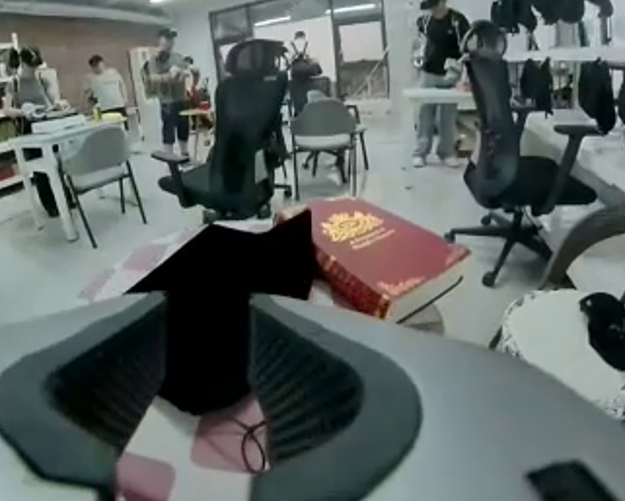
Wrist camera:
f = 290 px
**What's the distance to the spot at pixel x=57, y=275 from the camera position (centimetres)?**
around 134.9 centimetres

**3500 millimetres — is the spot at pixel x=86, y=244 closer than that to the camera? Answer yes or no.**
yes

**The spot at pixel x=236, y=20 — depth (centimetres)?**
around 397.6 centimetres

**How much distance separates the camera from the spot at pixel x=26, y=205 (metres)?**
around 2.027 metres

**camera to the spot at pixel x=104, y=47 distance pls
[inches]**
around 128.7 inches

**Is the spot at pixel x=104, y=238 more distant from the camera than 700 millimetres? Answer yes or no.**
yes

